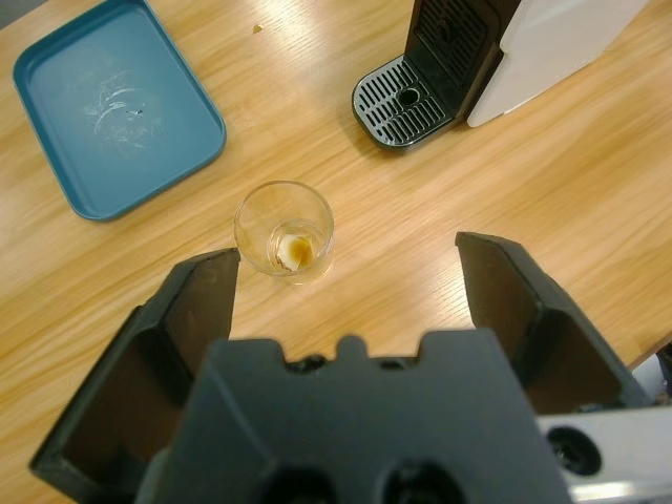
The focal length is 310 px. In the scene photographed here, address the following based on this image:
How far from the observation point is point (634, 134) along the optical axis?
0.316 m

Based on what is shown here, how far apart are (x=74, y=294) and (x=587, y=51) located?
1.782 ft

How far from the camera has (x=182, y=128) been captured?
318 millimetres

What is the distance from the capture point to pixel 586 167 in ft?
1.020

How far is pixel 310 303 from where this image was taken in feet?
0.964

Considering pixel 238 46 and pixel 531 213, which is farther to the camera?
pixel 238 46

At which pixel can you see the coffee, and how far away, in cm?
(298,248), 30.0 cm

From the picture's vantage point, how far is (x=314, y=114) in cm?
32.1

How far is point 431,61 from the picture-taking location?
0.276m

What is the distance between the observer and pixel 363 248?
30.1 centimetres

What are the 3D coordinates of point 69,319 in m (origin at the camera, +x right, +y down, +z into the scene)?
(-0.260, 0.045, 0.293)

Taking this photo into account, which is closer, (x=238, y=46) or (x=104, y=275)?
(x=104, y=275)

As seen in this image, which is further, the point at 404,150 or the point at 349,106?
the point at 349,106

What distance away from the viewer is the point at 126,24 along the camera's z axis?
0.338m

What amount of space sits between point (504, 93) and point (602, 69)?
0.525ft

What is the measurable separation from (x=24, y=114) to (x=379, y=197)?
395 millimetres

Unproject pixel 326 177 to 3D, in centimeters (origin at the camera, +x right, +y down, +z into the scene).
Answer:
(-1.7, -9.4, 31.1)

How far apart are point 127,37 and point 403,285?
403mm
